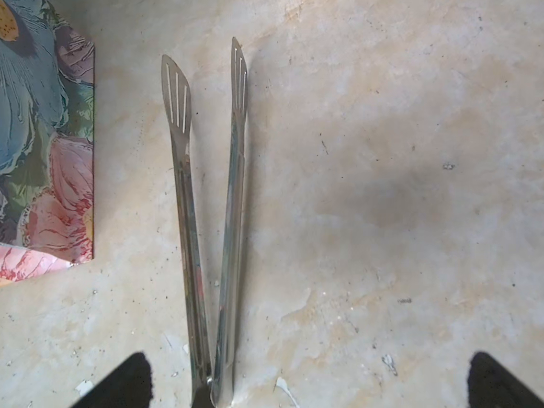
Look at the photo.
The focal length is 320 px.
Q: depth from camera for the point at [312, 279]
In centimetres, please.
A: ~21.4 centimetres.
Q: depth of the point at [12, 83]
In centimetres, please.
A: ~23.6 centimetres.
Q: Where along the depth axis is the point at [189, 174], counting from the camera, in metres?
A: ~0.259 metres.
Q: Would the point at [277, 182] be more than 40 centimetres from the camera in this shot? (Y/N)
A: N.
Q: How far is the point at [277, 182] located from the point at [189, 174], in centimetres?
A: ~7.2 centimetres.
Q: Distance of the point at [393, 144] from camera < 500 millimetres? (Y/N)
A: Y.
